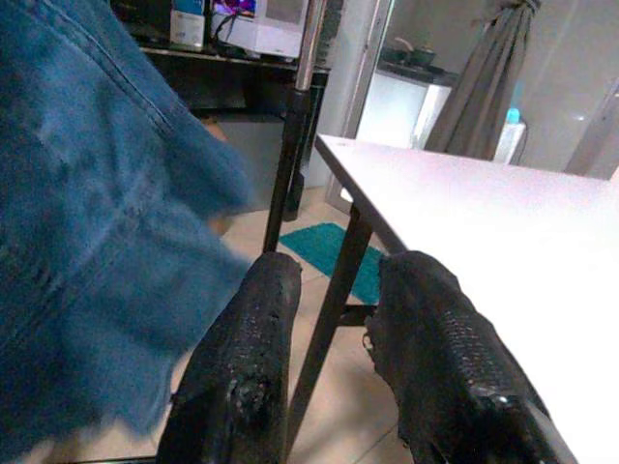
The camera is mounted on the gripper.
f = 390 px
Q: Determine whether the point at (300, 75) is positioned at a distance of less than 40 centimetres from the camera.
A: no
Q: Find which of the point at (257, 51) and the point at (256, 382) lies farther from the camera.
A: point at (257, 51)
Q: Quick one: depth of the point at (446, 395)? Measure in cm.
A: 6.1
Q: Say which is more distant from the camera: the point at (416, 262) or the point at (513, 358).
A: point at (416, 262)
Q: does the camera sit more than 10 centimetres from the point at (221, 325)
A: no
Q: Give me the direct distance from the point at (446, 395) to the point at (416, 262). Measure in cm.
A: 3.2
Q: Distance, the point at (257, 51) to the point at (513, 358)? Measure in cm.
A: 123.0
